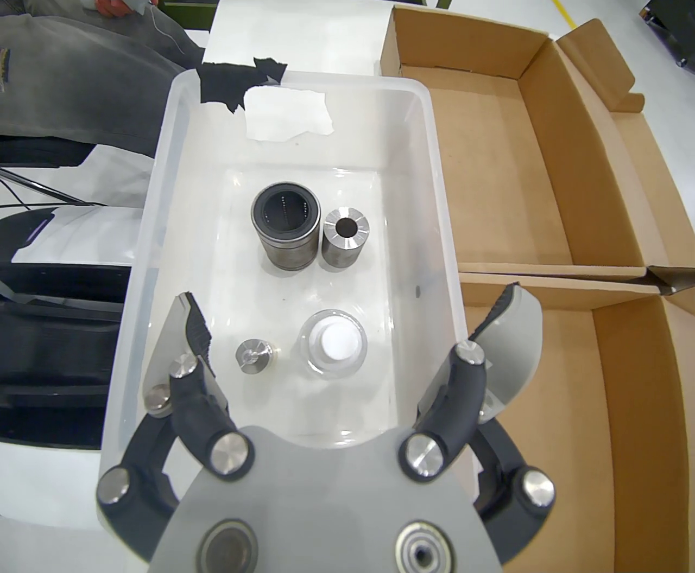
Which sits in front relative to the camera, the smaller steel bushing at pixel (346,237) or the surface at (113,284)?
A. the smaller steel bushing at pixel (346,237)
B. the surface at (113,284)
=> A
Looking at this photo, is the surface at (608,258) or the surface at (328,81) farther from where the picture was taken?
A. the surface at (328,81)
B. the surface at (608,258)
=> B
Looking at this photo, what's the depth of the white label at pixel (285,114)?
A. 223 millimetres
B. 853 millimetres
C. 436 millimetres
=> A
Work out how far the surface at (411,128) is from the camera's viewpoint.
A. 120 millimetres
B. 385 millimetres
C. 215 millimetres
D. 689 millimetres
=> C
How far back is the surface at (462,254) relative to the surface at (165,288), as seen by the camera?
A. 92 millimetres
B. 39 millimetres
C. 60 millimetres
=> A
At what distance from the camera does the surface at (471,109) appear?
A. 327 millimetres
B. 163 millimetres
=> A
